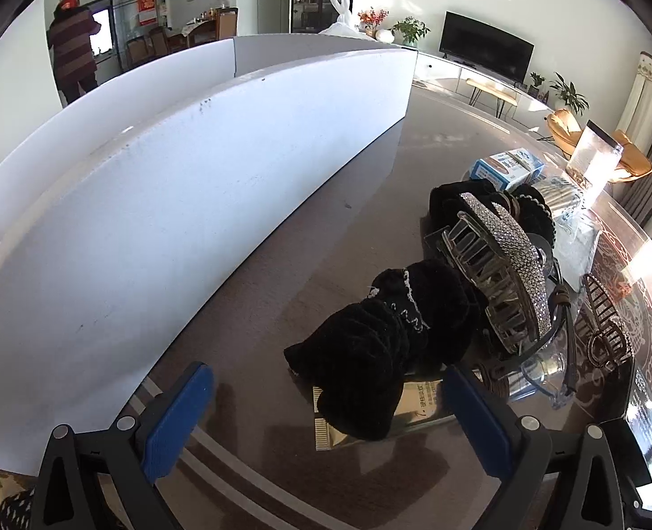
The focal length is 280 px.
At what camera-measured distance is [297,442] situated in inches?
4.05

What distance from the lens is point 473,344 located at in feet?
0.444

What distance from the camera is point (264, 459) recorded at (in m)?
0.097

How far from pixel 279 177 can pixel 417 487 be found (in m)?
0.181

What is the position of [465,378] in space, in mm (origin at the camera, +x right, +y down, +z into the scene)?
(55, 44, 91)

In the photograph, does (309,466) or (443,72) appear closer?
(309,466)

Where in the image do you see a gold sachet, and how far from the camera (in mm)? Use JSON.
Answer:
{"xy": [418, 409], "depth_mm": 113}

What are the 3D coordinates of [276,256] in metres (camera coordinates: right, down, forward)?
(-0.030, -0.005, 0.167)

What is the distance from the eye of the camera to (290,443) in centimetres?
10.2

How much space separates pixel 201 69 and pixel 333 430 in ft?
1.617

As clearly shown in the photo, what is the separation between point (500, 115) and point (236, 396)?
9.660 feet

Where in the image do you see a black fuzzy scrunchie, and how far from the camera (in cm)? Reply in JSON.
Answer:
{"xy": [378, 347], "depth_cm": 9.4}

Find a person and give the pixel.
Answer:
(72, 47)

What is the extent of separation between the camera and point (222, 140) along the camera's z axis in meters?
0.103

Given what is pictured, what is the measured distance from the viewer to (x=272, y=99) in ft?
0.375

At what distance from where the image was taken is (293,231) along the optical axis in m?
0.181

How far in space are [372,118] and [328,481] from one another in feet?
0.931

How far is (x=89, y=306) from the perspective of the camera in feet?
0.241

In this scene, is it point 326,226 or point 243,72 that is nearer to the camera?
point 326,226

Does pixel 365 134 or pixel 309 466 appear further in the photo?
pixel 365 134
